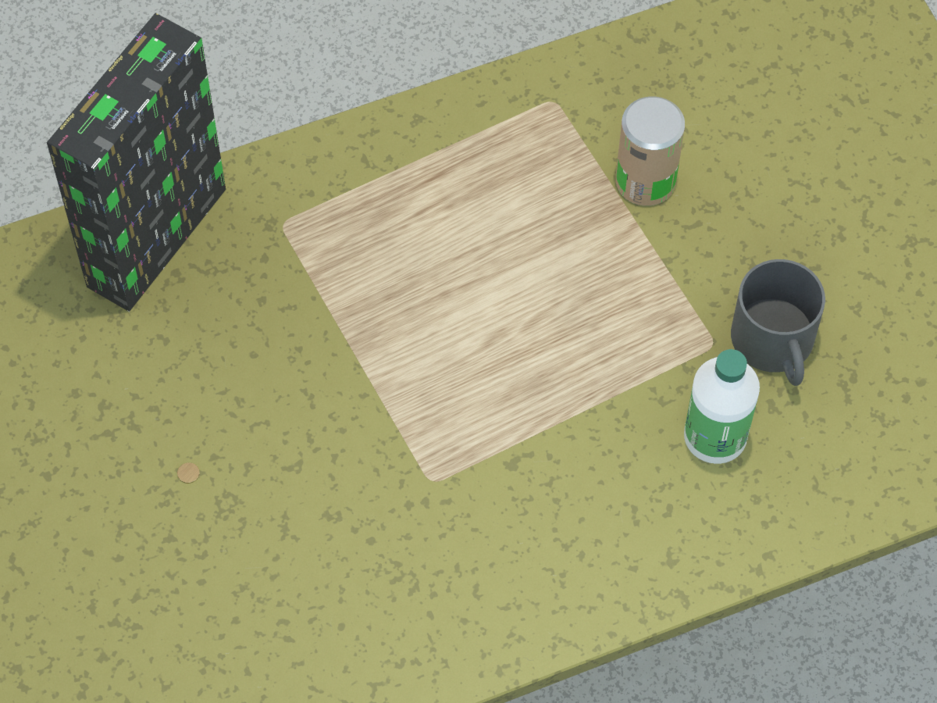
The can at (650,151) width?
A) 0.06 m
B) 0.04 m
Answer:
A)
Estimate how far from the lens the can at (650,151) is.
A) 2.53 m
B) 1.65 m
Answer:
A)
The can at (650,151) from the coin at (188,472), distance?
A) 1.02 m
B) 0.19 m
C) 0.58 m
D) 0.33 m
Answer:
C)
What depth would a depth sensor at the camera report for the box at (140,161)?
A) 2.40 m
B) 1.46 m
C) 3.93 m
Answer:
A)
